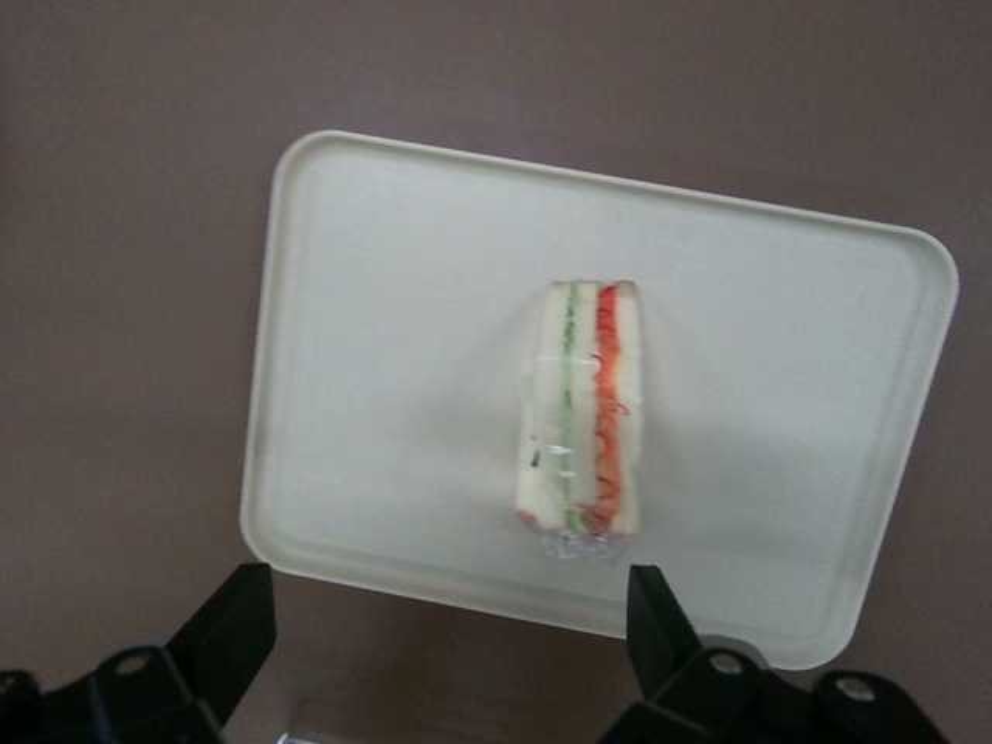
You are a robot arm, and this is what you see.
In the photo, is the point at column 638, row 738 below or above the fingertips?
Below
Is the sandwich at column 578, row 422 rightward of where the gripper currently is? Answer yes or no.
Yes
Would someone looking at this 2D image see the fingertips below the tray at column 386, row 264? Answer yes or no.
Yes
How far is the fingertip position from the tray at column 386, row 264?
0.225 m
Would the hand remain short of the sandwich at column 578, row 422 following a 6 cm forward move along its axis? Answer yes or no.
Yes
